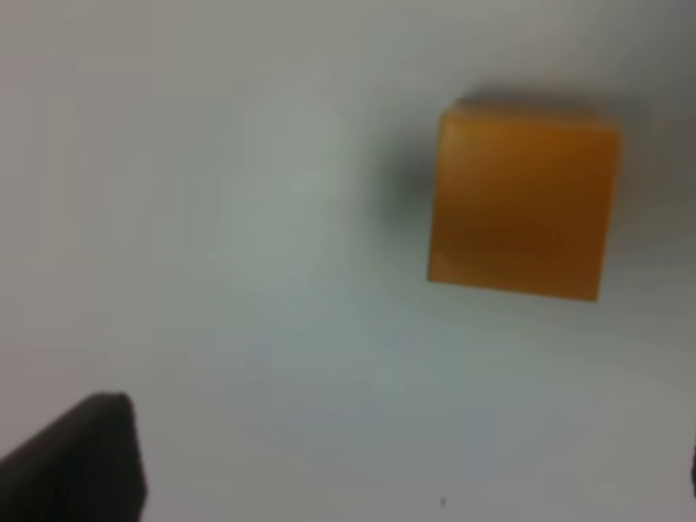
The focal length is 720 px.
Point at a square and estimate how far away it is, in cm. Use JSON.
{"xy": [525, 179], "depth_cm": 16.6}
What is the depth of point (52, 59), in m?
0.219
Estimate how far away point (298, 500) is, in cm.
23.6
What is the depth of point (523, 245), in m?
0.169
